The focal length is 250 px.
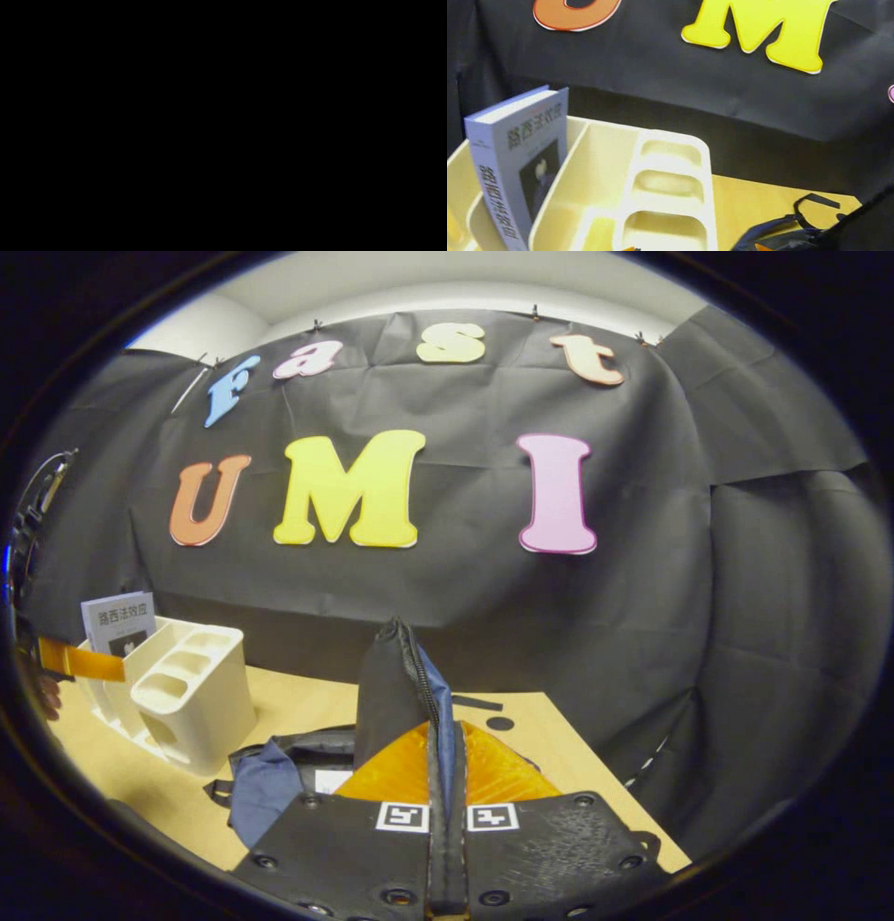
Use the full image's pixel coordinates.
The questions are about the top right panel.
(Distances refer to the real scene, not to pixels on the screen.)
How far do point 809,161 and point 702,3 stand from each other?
53.3cm

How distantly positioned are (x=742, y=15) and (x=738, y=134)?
1.083 ft

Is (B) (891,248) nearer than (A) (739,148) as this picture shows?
Yes

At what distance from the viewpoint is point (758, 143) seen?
0.584 meters

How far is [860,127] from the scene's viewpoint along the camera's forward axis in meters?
0.514

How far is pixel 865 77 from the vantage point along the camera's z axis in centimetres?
47.4

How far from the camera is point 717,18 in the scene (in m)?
0.515

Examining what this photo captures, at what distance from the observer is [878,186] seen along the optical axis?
554mm

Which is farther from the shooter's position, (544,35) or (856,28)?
(544,35)

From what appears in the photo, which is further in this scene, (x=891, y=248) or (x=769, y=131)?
(x=769, y=131)

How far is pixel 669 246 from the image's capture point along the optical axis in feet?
0.715

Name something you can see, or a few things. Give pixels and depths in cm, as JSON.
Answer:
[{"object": "cream bookshelf", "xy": [636, 217], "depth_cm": 23.8}]

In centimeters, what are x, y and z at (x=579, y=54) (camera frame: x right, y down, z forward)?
(-23.4, -20.8, 57.6)

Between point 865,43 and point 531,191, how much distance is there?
76.8 cm

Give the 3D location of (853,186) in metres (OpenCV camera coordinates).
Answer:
(0.563, 0.201, 0.581)

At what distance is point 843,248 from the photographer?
0.255 m

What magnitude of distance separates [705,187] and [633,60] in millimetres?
413

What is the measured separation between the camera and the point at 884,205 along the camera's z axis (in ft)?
0.705
